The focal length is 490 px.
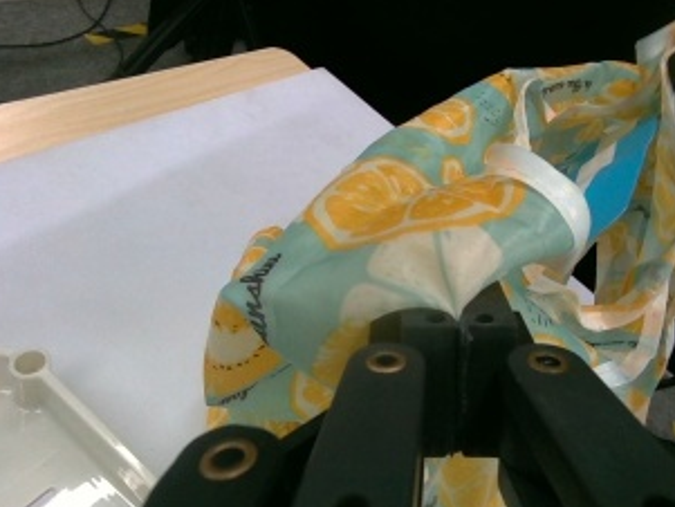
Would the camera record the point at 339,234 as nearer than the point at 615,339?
Yes

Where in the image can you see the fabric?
(411,209)

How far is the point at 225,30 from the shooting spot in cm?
142.5

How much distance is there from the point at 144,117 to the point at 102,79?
1.12m

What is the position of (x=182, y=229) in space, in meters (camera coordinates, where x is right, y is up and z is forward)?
(-0.115, 0.018, 0.381)

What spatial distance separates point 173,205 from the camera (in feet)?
1.29

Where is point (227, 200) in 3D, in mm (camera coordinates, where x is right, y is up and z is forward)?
(-89, 43, 414)

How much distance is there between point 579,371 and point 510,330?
0.01 meters

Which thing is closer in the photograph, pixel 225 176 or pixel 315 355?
pixel 315 355

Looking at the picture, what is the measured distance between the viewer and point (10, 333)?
0.30 meters

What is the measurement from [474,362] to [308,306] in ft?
0.12

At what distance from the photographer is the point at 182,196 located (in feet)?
1.31

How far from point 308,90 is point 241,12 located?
97.8 centimetres

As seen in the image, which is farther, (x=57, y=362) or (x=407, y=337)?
(x=57, y=362)

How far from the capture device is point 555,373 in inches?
2.58

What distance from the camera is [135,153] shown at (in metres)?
0.41

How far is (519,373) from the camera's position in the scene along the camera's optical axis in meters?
0.07

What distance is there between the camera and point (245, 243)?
39.4 centimetres
